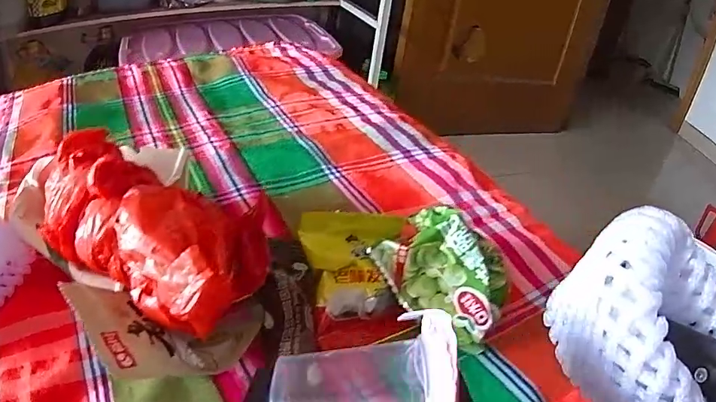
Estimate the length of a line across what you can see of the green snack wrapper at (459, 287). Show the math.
Physical size: about 5.0 cm
Opposite edges: (411, 238), (493, 323)
Size in pixels = sqrt((493 - 411)^2 + (323 - 238)^2) = 118 px
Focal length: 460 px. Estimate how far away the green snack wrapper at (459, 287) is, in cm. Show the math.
Distance from the camera = focal length * physical size / size in pixels = 460 * 5.0 / 118 = 19.5 cm
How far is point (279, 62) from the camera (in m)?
0.408
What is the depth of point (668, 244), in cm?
11.9
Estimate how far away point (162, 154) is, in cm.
21.7
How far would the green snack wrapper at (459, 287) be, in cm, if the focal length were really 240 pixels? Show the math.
Distance from the camera = focal length * physical size / size in pixels = 240 * 5.0 / 118 = 10.2 cm
